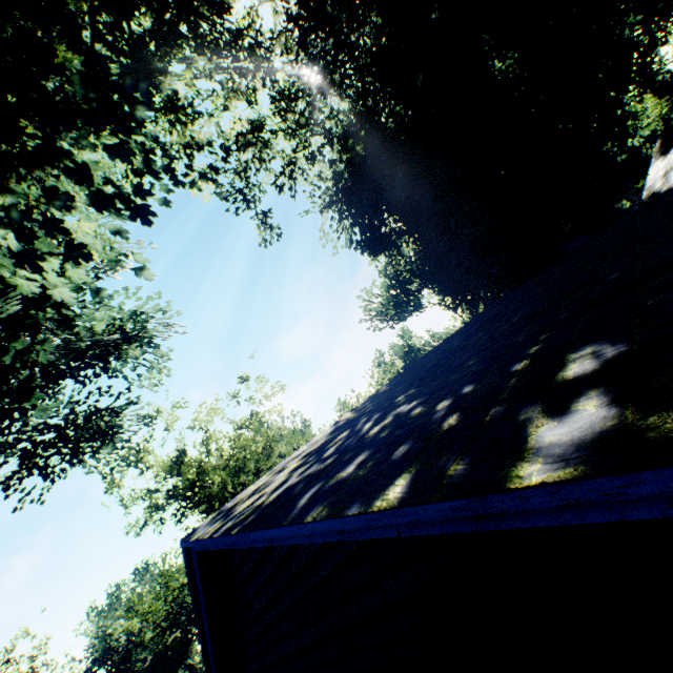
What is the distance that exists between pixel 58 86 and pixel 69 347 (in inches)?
760

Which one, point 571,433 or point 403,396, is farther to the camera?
point 403,396

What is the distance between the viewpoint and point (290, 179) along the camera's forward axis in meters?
8.82

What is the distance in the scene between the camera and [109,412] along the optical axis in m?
19.0

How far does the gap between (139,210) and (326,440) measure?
4241 millimetres

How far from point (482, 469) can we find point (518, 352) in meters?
1.89

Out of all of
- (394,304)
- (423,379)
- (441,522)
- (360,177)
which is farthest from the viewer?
(394,304)

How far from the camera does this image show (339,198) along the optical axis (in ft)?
50.7

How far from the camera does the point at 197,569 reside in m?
4.73

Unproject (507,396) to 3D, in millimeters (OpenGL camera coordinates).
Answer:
(1040, -368, -2049)

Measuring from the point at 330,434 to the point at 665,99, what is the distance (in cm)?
8145

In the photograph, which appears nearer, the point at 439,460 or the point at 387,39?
the point at 439,460

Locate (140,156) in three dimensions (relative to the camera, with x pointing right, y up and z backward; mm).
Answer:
(-3727, 3427, -6395)

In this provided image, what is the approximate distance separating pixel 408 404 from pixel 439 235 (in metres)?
17.2

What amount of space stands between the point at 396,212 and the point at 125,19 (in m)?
11.8

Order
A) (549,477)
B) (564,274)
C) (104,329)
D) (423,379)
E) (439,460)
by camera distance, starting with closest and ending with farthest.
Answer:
(549,477)
(439,460)
(423,379)
(564,274)
(104,329)

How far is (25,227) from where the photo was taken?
4.29m

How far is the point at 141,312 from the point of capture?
21.4m

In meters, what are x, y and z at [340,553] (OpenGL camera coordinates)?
(0.03, -2.04, -3.16)

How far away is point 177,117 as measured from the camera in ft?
23.0

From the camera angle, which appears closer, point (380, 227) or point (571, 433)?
point (571, 433)

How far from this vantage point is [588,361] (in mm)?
1805

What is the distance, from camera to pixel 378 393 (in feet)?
23.8
